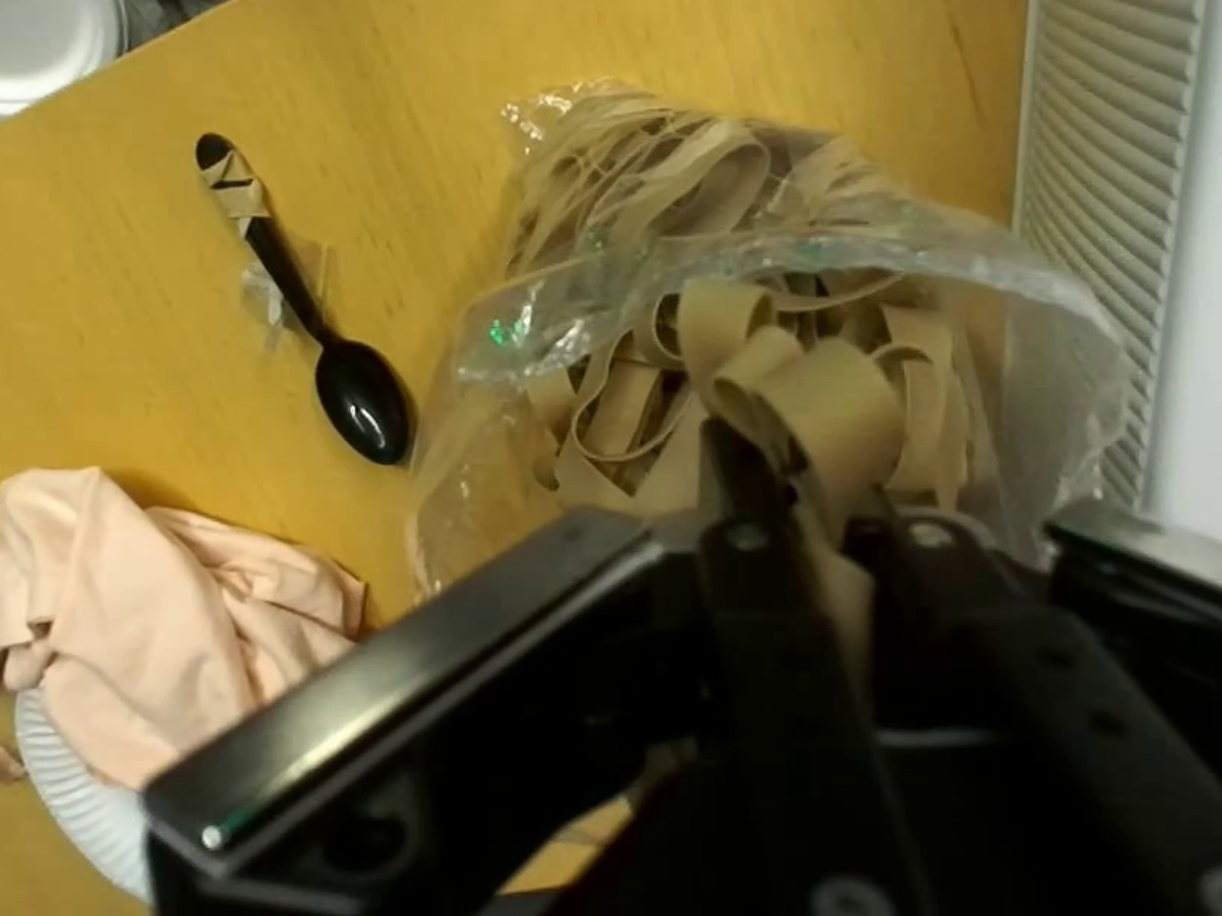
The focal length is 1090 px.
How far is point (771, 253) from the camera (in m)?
0.19
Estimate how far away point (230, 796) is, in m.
0.09
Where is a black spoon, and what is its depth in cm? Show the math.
Position in the image: (361, 394)
Edge pixels: (227, 141), (396, 463)
Span in pixels = √((396 − 227)² + (463 − 141)²) = 364 px
Actual span ≈ 15.1 cm
Distance from the camera = focal length × actual span / span in pixels = 1090 × 15.1 / 364 = 45.2 cm
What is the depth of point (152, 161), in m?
0.46
